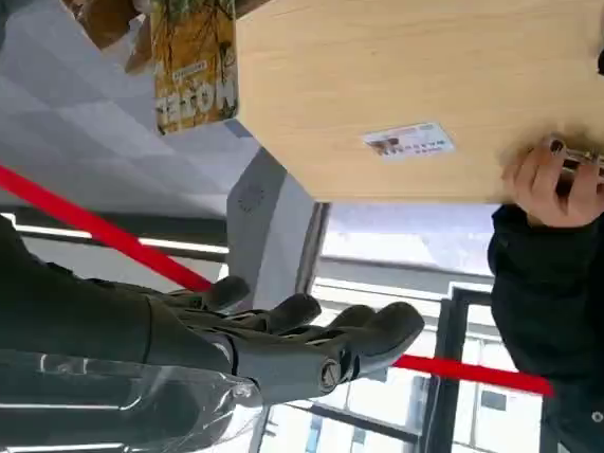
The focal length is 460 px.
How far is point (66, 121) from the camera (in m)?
2.600
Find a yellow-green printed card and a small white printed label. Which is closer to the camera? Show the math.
Yellow-green printed card: at (195, 46), depth ≈ 17.3 cm
Small white printed label: at (409, 140), depth ≈ 46.5 cm
Comparison: 17.3 < 46.5
Closer to the camera: yellow-green printed card
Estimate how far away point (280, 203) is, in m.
1.395
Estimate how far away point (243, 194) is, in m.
1.459
